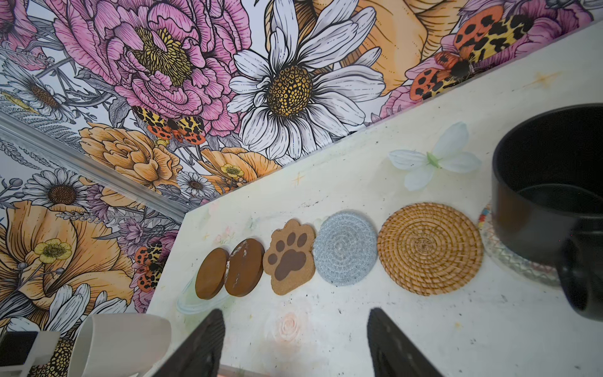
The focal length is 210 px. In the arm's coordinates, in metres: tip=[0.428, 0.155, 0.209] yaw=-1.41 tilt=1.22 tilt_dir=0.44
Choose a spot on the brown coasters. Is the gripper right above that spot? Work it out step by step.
Brown coasters: pixel (212, 277)
Spot straight below the gripper: (408, 350)
Gap right in the image ≈ -0.370 m
Gap up in the image ≈ 0.145 m
Image right, in the arm's axes = (cos(yaw), sin(yaw)) = (cos(-1.41), sin(-1.41)) = (0.160, -0.987)
Image up, in the arm's axes = (-sin(yaw), cos(yaw)) = (0.987, 0.160)
Move = gap right * image right + gap up * image up = -0.370 * (0.160, -0.987) + 0.145 * (0.987, 0.160) = (0.084, 0.388) m
Target = tip + move = (0.428, 0.155) + (0.084, 0.388) = (0.512, 0.543) m
Distance to move = sqrt(0.084^2 + 0.388^2) = 0.397 m
Lined up (within 0.02 m)? 0.397 >= 0.02, so no
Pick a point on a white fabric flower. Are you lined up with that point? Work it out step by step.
White fabric flower: pixel (433, 160)
Spot straight below the gripper: (408, 350)
Gap right in the image ≈ 0.101 m
Gap up in the image ≈ 0.204 m
Image right, in the arm's axes = (cos(yaw), sin(yaw)) = (cos(-1.41), sin(-1.41)) = (0.160, -0.987)
Image up, in the arm's axes = (-sin(yaw), cos(yaw)) = (0.987, 0.160)
Move = gap right * image right + gap up * image up = 0.101 * (0.160, -0.987) + 0.204 * (0.987, 0.160) = (0.218, -0.067) m
Target = tip + move = (0.428, 0.155) + (0.218, -0.067) = (0.646, 0.088) m
Distance to move = sqrt(0.218^2 + (-0.067)^2) = 0.228 m
Lined up (within 0.02 m)? 0.228 >= 0.02, so no
